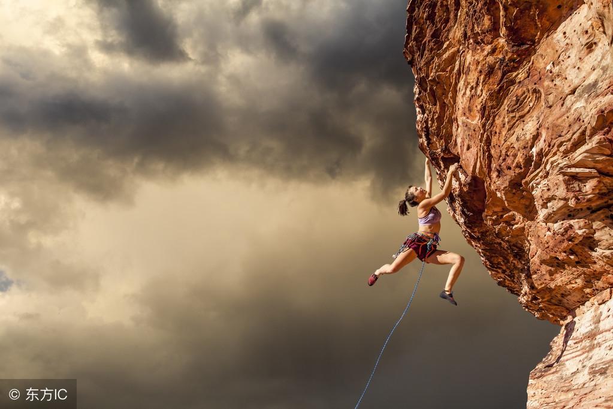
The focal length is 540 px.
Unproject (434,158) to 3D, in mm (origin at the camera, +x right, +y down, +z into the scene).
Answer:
(3407, -1218, 14320)

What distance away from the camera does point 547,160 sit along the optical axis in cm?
1007

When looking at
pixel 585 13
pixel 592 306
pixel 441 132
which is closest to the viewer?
pixel 585 13

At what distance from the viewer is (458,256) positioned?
12484 millimetres

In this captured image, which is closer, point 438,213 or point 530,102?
point 530,102

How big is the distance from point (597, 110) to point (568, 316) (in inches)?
234

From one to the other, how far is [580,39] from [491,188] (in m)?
3.96

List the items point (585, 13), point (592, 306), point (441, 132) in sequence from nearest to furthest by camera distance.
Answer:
point (585, 13) → point (592, 306) → point (441, 132)

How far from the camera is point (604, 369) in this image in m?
9.95

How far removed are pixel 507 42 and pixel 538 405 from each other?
777cm

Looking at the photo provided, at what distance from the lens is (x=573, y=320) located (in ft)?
39.9

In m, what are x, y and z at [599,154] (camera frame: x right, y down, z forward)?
(4.79, -0.82, 8.80)

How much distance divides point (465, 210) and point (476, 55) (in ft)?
13.5

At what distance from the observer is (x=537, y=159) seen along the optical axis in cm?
1037

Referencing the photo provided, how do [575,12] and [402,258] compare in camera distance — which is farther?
[402,258]

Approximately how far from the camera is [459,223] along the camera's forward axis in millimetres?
15133

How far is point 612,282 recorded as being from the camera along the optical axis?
34.1ft

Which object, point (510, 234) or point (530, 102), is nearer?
point (530, 102)

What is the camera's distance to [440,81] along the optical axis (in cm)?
1320

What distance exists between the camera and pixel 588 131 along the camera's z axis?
28.9 feet

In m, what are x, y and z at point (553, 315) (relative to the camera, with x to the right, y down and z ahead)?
(6.06, 2.71, 13.22)

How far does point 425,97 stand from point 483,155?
269cm

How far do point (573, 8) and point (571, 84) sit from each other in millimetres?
1392
